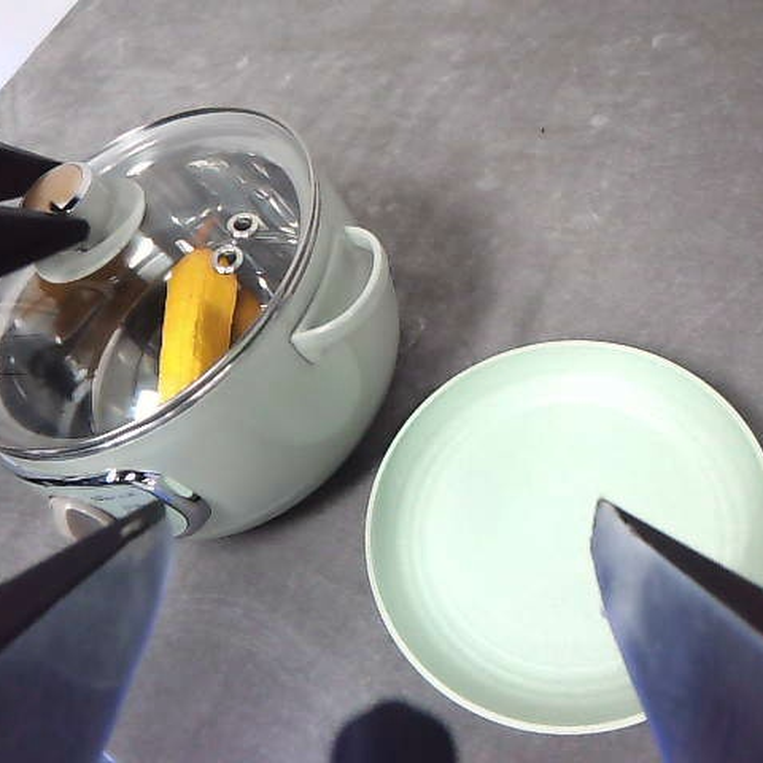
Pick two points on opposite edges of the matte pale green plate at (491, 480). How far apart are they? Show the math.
Physical size: about 19.9 cm
Opposite edges: (423, 674), (704, 383)
Apparent size = sqrt((704 - 423)^2 + (674 - 383)^2) = 405 px
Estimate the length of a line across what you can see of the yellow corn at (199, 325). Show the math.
Physical size: about 4.0 cm
Opposite edges: (164, 322), (229, 329)
Apparent size = sqrt((229 - 164)^2 + (329 - 322)^2) = 65 px
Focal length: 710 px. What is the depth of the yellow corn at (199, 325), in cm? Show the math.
Distance from the camera = focal length * physical size / apparent size = 710 * 4.0 / 65 = 43.7 cm
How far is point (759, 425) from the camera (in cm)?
36.5
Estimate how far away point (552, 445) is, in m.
0.396
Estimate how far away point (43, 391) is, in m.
0.429
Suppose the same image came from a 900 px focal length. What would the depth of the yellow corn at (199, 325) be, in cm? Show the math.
Distance from the camera = focal length * physical size / apparent size = 900 * 4.0 / 65 = 55.4 cm
